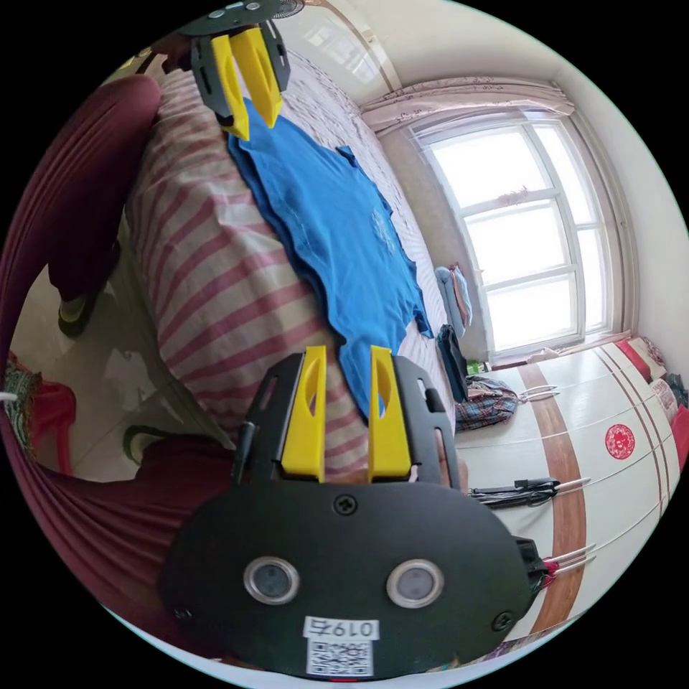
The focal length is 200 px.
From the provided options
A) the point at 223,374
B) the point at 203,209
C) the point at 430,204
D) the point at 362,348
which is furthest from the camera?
the point at 430,204

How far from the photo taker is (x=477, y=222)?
94.68 inches

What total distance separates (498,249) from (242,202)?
3.680 m

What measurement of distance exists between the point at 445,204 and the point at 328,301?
10.274 ft

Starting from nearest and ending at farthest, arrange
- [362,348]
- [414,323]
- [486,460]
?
[362,348], [414,323], [486,460]

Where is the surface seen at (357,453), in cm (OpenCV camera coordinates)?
(2.0, 18.8, 33.4)

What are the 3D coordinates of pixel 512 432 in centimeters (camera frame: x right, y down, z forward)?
(188.9, 94.6, 172.4)

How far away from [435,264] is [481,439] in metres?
2.459

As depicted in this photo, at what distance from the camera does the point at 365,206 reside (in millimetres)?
599

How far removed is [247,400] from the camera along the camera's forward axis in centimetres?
29.8

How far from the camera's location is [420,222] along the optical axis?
2500mm

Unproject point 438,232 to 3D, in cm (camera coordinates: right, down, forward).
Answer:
(133.0, -169.0, 247.8)

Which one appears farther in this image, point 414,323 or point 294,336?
point 414,323

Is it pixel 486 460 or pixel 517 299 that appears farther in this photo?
pixel 517 299

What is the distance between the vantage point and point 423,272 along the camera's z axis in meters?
1.447

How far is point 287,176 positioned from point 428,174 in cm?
312.0

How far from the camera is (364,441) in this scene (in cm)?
33.9

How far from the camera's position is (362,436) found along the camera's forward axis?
0.337 m

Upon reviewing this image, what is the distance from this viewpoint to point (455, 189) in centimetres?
225.3

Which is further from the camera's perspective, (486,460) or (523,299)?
(523,299)

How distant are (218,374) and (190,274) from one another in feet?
0.521

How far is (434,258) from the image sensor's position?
8.772 feet

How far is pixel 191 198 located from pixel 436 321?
156.2cm
